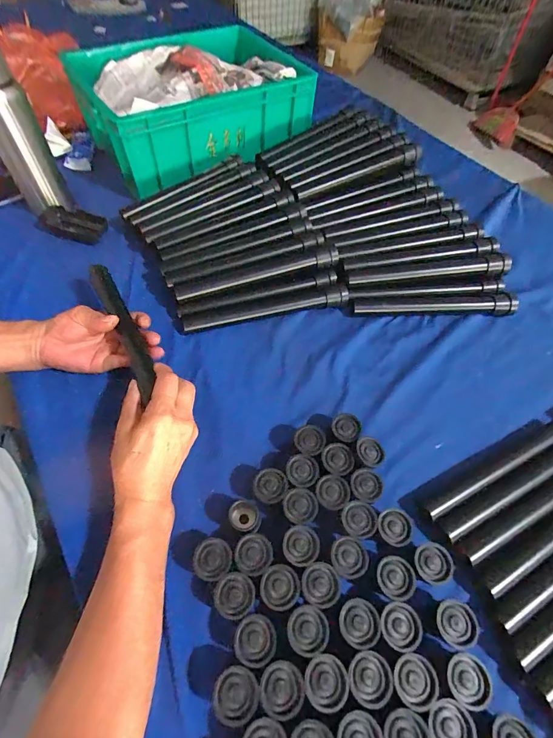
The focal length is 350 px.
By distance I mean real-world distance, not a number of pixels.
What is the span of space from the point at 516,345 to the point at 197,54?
0.751 meters

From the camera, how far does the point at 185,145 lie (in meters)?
0.612

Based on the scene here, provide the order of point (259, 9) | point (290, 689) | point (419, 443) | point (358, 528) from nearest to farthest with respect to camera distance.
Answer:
point (290, 689) < point (358, 528) < point (419, 443) < point (259, 9)

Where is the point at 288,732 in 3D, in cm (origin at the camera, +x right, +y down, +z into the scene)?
(0.9, 27.7, 26.7)

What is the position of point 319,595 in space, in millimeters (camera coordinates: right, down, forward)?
(39, 205, 316)

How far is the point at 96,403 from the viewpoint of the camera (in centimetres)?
44.6

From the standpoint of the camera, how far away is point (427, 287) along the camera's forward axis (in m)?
0.531

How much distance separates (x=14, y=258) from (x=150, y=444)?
1.646ft

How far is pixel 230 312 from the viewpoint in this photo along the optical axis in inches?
19.83

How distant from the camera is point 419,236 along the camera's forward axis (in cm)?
56.3

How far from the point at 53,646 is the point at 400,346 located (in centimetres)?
54.9

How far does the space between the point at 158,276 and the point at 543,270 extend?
658 mm

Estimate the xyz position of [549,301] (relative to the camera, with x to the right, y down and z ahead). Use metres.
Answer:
(0.446, -0.111, 0.573)

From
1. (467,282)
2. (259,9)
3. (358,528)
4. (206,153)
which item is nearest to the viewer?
(358,528)

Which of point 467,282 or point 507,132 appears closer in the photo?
point 467,282

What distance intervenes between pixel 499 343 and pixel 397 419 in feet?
0.707

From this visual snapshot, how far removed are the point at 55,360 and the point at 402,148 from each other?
2.153 feet

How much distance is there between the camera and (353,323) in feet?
1.721

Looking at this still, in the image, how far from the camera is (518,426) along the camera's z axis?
0.442m

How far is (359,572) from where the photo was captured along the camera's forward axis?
32.8 centimetres

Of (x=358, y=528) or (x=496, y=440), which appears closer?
(x=358, y=528)

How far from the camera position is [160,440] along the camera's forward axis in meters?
0.335

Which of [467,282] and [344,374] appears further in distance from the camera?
[467,282]
